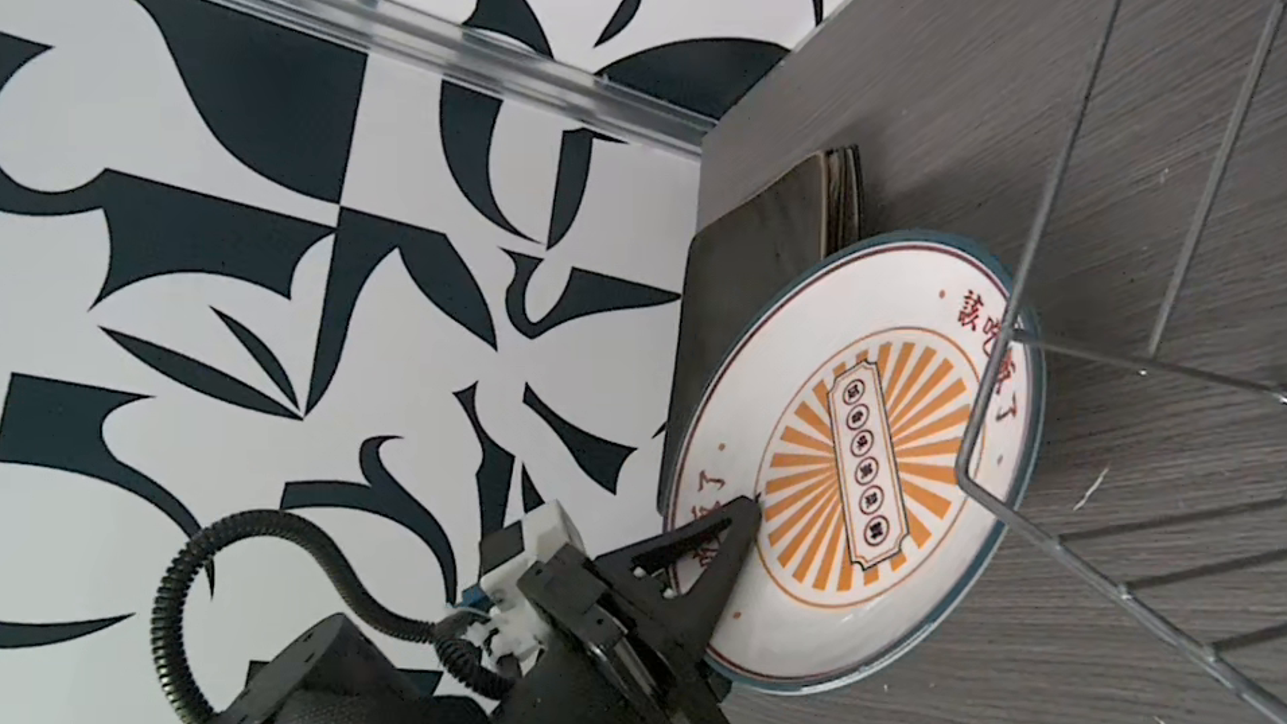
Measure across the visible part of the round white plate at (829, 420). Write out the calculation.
Actual size ≈ 19.3 cm
Edges: (831, 687), (844, 251)
Apparent size = √((844 − 831)² + (687 − 251)²) = 436 px
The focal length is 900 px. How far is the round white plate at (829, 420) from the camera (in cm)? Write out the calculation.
Distance = focal length × actual size ÷ apparent size = 900 × 19.3 ÷ 436 = 39.8 cm
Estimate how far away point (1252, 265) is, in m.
0.329
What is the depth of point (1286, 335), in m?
0.313
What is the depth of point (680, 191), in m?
0.881
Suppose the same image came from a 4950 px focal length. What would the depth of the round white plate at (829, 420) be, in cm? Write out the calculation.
Distance = focal length × actual size ÷ apparent size = 4950 × 19.3 ÷ 436 = 219.1 cm
